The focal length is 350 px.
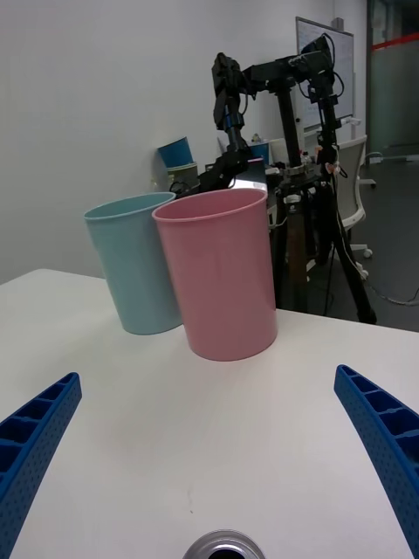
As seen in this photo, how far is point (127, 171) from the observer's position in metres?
1.963

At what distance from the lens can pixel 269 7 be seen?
3012mm

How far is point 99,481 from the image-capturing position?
0.359 m

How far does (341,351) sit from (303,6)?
4.395 m

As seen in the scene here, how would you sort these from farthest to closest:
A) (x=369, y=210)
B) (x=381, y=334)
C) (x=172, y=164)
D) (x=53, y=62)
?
(x=369, y=210) > (x=172, y=164) > (x=53, y=62) > (x=381, y=334)

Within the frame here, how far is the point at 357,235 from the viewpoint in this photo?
3156mm

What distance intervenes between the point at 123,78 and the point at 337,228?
1.579m

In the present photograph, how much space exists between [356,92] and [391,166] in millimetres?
1332

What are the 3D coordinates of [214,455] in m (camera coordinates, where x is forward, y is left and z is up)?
(0.363, -0.009, -0.185)

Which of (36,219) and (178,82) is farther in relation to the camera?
(178,82)

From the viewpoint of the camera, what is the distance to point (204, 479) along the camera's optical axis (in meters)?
0.341

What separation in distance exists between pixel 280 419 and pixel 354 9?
6.540 metres

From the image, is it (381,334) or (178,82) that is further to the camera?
(178,82)

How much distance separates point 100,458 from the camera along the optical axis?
387 mm

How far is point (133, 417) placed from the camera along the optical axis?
437 millimetres

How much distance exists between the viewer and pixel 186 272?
1.508 ft

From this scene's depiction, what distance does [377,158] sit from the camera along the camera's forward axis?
618.1cm

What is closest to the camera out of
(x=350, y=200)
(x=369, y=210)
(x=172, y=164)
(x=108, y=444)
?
(x=108, y=444)

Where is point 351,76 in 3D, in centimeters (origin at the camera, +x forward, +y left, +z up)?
(415.0, -178.2, 252.4)

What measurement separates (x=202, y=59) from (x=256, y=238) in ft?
8.022

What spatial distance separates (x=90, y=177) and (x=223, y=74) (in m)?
1.208

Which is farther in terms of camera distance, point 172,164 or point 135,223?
point 172,164

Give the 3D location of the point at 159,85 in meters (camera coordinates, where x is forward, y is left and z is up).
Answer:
(2.078, 0.285, 1.205)
